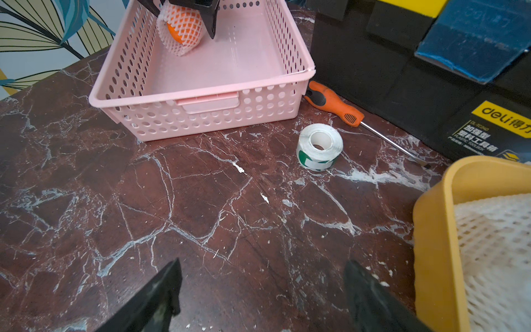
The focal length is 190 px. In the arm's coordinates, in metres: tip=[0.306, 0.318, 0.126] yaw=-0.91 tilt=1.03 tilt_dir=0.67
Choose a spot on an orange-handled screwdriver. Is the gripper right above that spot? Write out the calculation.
Orange-handled screwdriver: pixel (333, 103)
Spot straight below the gripper: (262, 281)
Error right in the image: about 0.103 m
Error up in the image: about 0.207 m
Image right, in the arm's axes = (cos(yaw), sin(yaw)) = (cos(-0.91), sin(-0.91)) = (0.614, -0.790)
Image up, in the arm's axes = (-sin(yaw), cos(yaw)) = (0.790, 0.614)
Move = error right * image right + error up * image up = 0.103 * (0.614, -0.790) + 0.207 * (0.790, 0.614) = (0.227, 0.046) m
Target = tip + move = (0.306, 0.318) + (0.227, 0.046) = (0.533, 0.364) m
Length of the move = sqrt(0.227^2 + 0.046^2) = 0.232 m
Lined up (within 0.02 m)? 0.232 >= 0.02, so no
